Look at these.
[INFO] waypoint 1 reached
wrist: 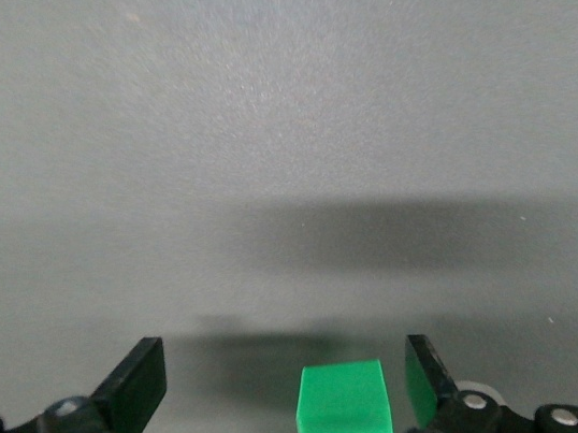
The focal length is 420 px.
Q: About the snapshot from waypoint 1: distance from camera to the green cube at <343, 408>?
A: 15.3 cm.
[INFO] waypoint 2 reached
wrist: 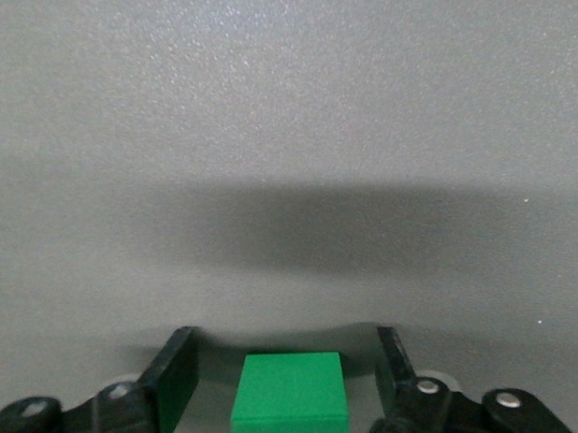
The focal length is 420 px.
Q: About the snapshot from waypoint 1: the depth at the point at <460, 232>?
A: 16.6 cm.
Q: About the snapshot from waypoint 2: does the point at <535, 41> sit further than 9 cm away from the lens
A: Yep.
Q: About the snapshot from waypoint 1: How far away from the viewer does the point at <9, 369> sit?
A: 19.6 cm.
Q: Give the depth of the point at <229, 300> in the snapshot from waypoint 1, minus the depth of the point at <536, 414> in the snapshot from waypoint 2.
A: 8.4 cm.
